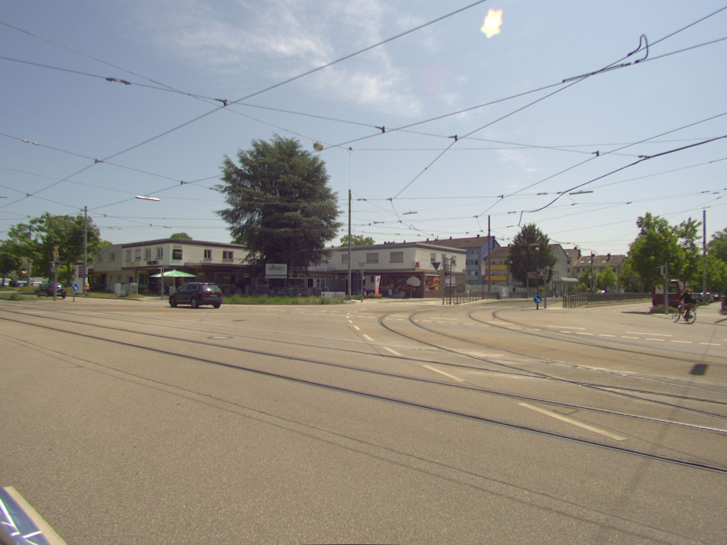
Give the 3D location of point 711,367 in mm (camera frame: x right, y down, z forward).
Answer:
(6844, 1820, 9077)

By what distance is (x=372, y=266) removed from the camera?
2466 inches

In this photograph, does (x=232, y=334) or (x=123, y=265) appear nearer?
(x=232, y=334)

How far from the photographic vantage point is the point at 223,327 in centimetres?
1586

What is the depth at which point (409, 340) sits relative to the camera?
12717 mm

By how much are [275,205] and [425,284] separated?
2236cm

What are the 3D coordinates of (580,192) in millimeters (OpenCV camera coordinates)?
(15849, -5706, 33489)

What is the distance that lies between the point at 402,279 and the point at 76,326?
162 feet

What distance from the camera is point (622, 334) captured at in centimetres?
1625

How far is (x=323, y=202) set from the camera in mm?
54304

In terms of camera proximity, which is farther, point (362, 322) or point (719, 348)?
point (362, 322)

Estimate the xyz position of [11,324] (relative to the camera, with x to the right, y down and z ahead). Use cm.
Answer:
(-1242, 177, 1573)

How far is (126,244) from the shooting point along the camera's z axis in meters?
63.3

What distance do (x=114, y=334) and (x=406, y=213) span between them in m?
33.5

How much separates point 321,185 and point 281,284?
40.2 ft

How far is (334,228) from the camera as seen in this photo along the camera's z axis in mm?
54432

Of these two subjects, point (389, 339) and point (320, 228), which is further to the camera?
point (320, 228)

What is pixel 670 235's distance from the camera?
1375 inches

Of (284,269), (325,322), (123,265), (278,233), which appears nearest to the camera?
(325,322)

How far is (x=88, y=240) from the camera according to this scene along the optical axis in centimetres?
6146

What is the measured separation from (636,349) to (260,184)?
50.1 metres

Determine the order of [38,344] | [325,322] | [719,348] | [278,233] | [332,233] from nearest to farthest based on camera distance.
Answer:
[38,344], [719,348], [325,322], [278,233], [332,233]

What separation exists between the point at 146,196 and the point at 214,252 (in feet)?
93.7
